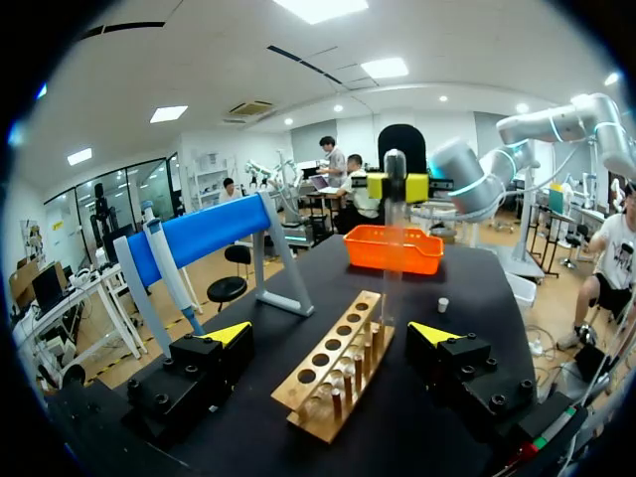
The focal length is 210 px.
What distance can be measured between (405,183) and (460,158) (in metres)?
0.24

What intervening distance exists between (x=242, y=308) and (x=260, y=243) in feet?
0.58

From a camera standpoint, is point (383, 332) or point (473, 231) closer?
point (383, 332)

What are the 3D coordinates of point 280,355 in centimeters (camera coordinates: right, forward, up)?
(-8.7, 34.4, -19.4)

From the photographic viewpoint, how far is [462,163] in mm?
304

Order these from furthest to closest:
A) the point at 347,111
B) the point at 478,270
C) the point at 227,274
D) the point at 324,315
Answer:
the point at 347,111 > the point at 227,274 > the point at 478,270 > the point at 324,315

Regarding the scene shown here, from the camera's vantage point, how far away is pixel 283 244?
0.41 metres

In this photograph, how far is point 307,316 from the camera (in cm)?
44.4

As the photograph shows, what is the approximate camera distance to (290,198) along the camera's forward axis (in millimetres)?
3002

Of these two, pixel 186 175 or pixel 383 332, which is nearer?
pixel 383 332

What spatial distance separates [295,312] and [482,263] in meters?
0.59

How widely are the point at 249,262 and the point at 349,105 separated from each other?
4.26 m

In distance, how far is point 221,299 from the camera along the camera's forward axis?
4.148 ft

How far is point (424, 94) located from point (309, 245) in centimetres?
365.9

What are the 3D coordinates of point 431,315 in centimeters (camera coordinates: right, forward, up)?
(21.9, 39.5, -14.1)

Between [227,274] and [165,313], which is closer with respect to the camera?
[165,313]

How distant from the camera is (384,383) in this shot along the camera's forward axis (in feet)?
0.89

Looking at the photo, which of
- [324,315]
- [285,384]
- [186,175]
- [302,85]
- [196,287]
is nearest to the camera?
[285,384]

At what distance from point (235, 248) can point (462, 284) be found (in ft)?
4.87

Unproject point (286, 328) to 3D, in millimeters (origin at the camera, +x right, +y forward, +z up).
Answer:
(-87, 413, -166)

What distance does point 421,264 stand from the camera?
0.54m

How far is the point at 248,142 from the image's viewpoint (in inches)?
189.24

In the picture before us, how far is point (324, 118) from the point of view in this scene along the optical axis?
4.97 metres
